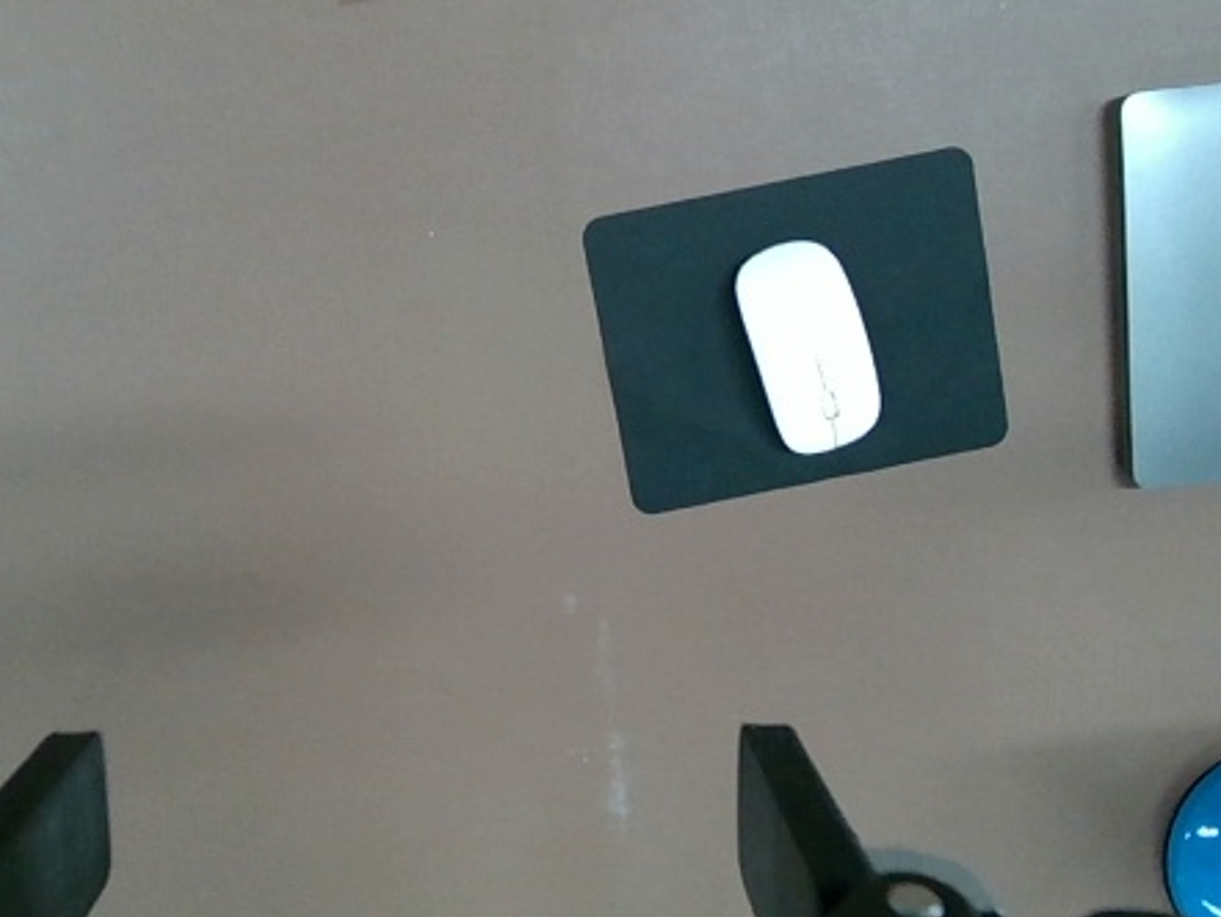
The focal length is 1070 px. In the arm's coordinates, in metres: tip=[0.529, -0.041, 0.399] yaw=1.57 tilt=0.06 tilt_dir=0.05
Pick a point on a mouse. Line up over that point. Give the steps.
Mouse: pixel (796, 296)
Spot straight below the gripper: (473, 346)
Error right in the image ≈ 0.168 m
Error up in the image ≈ 0.023 m
Image right, in the arm's axes = (cos(yaw), sin(yaw)) = (cos(1.57), sin(1.57)) = (0.001, 1.000)
Image up, in the arm's axes = (-sin(yaw), cos(yaw)) = (-1.000, 0.001)
Move = error right × image right + error up × image up = 0.168 × (0.001, 1.000) + 0.023 × (-1.000, 0.001) = (-0.023, 0.168) m
Target = tip + move = (0.529, -0.041) + (-0.023, 0.168) = (0.506, 0.127) m
Length of the move = √((-0.023)² + 0.168²) = 0.170 m
Already lined up (within 0.02 m)? 0.170 ≥ 0.02, so no
